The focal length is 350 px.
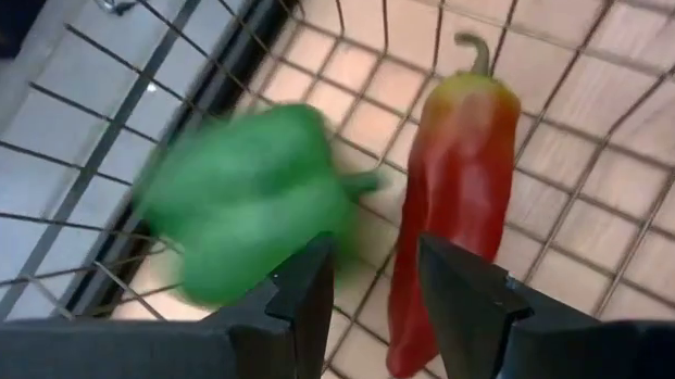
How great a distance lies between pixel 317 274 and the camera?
0.077 meters

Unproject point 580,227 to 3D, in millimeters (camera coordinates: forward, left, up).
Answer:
(147, -104, -16)

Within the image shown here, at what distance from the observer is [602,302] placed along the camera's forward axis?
139 millimetres

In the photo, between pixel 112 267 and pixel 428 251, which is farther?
pixel 112 267

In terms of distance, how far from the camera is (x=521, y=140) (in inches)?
6.32

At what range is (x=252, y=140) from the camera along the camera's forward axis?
11.7 centimetres

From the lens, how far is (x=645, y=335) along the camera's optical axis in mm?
34

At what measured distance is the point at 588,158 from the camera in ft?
0.496

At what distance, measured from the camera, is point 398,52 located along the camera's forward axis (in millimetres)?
187

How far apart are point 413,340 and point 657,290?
3.92 inches

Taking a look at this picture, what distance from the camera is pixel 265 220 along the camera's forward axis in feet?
0.366

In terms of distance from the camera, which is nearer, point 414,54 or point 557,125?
point 557,125

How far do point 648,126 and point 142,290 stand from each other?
0.874 ft

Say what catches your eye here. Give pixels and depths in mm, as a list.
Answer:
- blurred green bell pepper (249, 215): 114 mm
- long red chilli (455, 200): 133 mm

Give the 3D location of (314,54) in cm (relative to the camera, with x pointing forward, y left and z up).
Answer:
(20.1, 1.3, 7.7)

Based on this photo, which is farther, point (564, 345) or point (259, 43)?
point (259, 43)

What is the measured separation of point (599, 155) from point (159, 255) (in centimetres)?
23.0
